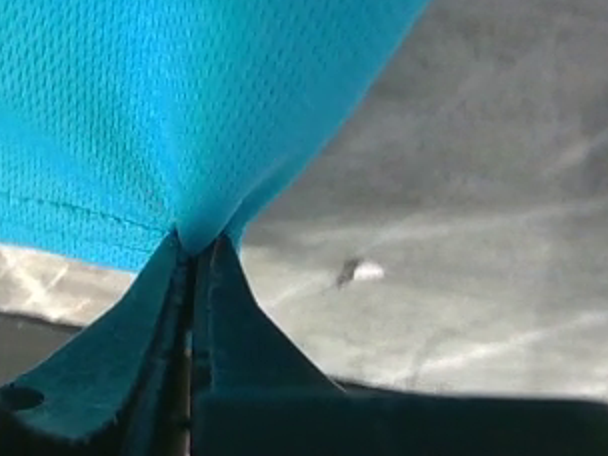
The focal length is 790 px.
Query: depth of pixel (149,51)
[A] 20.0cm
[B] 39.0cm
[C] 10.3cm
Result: C
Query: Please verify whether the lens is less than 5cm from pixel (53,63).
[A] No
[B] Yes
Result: A
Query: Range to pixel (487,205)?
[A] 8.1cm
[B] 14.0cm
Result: B
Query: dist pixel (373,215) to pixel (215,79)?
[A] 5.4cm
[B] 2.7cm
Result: A
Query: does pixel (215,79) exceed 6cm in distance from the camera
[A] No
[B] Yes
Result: B
